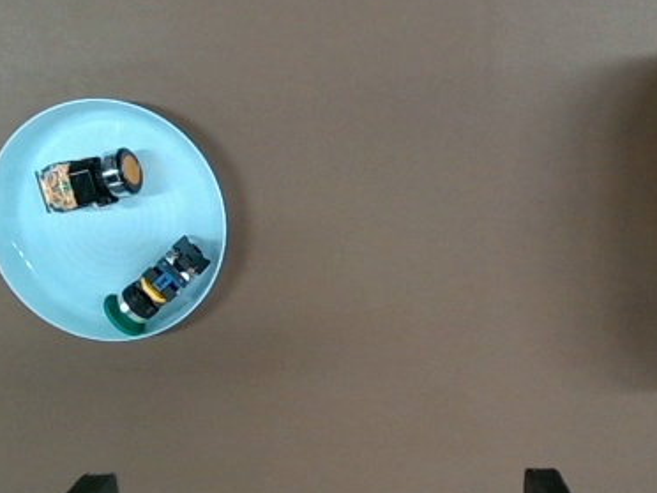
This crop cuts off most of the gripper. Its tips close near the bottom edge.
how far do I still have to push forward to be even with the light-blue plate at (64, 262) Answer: 37.4 cm.
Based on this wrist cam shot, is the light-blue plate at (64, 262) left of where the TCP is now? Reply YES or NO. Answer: YES.
